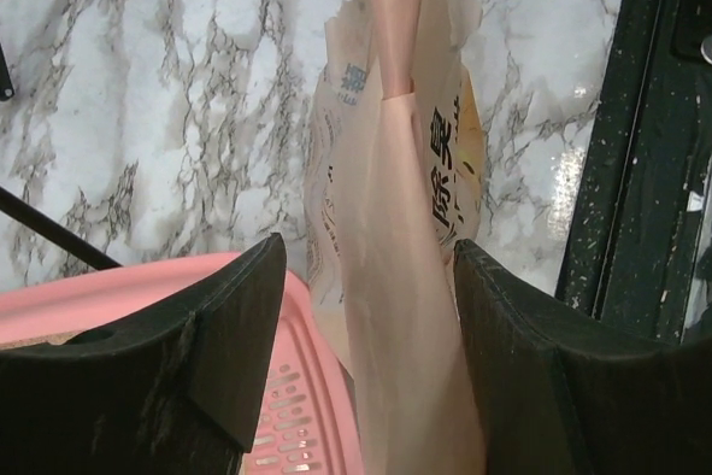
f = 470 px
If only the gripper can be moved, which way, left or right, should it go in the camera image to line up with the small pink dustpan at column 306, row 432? Left
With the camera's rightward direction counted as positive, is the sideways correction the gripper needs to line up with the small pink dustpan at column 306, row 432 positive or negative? Negative
